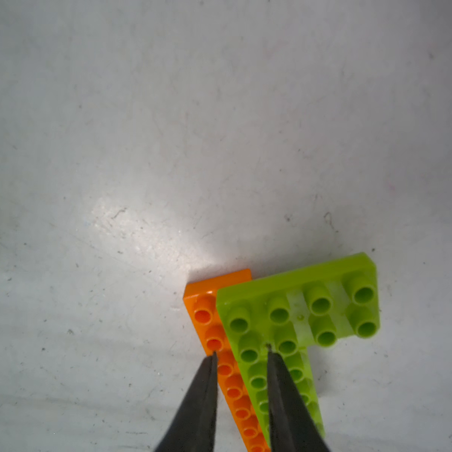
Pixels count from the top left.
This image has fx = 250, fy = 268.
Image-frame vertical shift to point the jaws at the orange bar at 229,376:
down
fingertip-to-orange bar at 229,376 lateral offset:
left by 0.008 m
